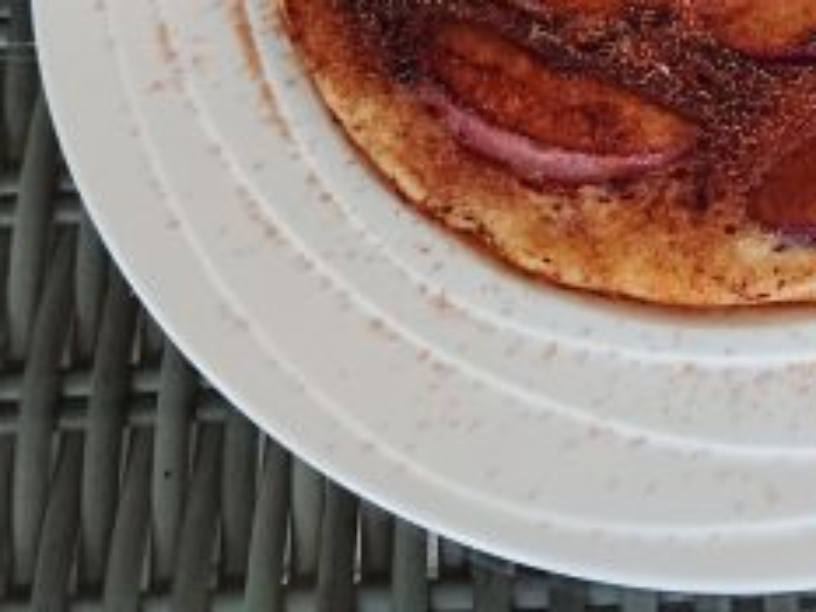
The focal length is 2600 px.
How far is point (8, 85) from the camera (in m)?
0.557
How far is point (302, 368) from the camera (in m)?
0.495
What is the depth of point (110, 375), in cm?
53.0
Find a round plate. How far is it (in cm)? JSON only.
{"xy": [705, 386], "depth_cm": 49.9}
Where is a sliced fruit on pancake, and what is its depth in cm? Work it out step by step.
Pixel: (544, 110)
Opposite edges: (425, 64), (677, 159)
Span in the image = √((677 − 425)² + (159 − 64)²) = 269 px
Real span ≈ 5.4 cm
Depth = focal length × real span / span in the image = 2600 × 5.4 / 269 = 52.2 cm
